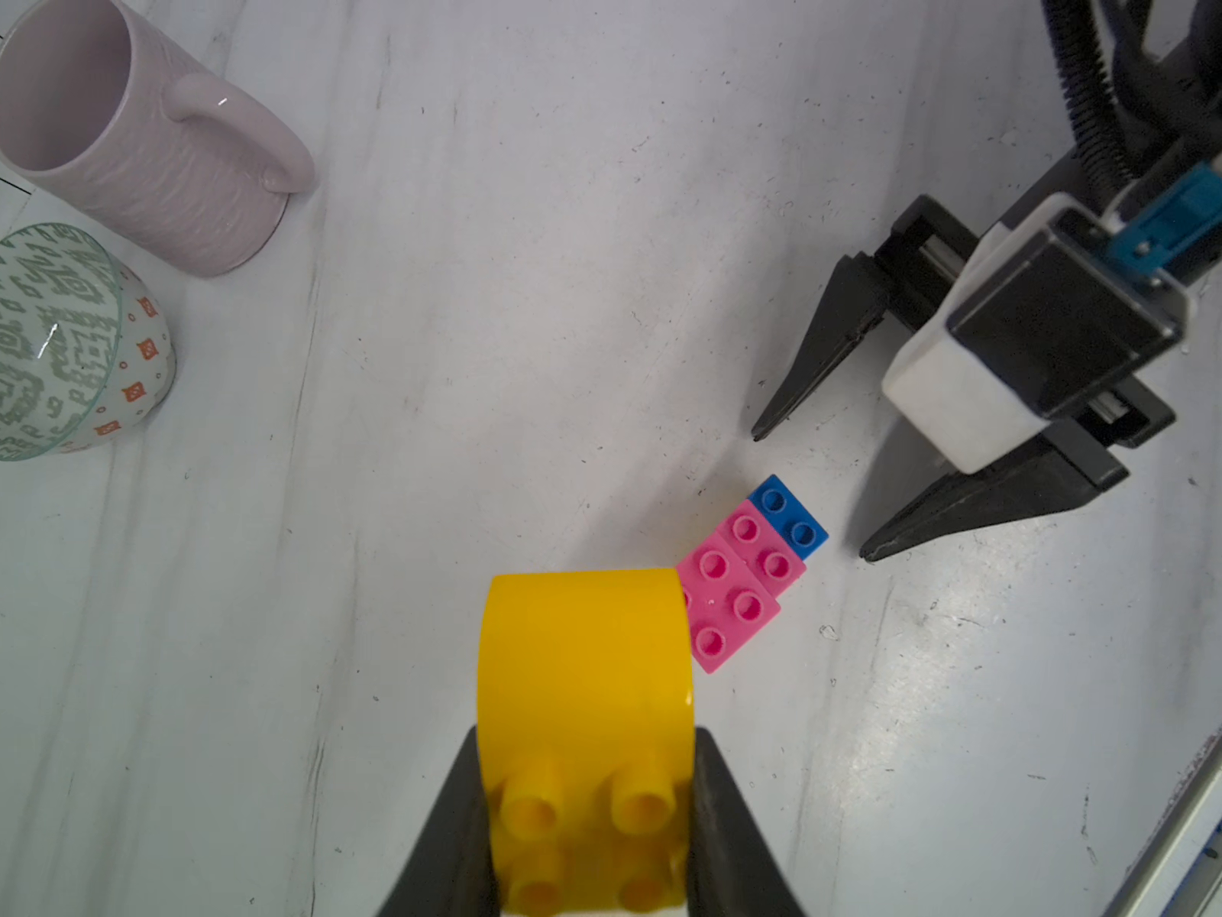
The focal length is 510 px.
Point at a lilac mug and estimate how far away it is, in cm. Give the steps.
Position in the image: (114, 122)
Opposite edges: (84, 213), (195, 61)
Size in pixels = √((195 - 84)² + (213 - 61)²) = 188 px
Real size ≈ 8.6 cm
Depth = focal length · real size / size in pixels = 510 · 8.6 / 188 = 23.3 cm
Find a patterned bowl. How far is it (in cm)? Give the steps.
Position in the image: (53, 351)
Opposite edges: (13, 234), (82, 447)
Size in pixels = √((82 - 13)² + (447 - 234)²) = 224 px
Real size ≈ 11.5 cm
Depth = focal length · real size / size in pixels = 510 · 11.5 / 224 = 26.2 cm
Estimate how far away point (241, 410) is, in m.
0.289
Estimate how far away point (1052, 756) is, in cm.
20.9
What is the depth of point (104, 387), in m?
0.247
